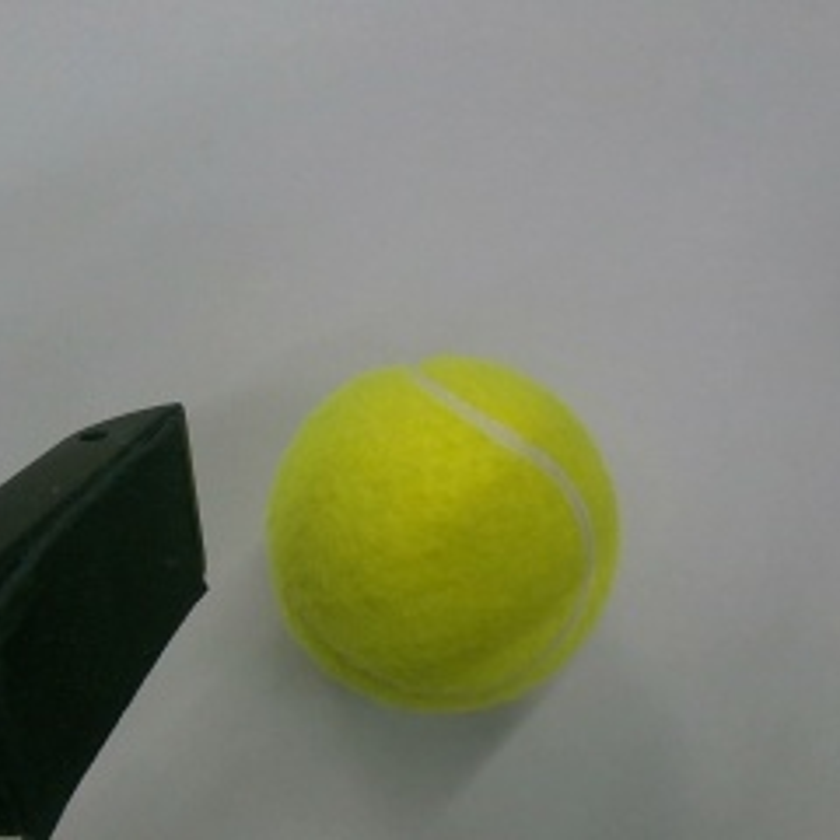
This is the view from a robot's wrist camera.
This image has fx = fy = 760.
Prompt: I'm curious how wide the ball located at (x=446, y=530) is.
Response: Around 6.2 cm.

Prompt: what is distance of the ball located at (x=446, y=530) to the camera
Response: Around 11.8 cm.

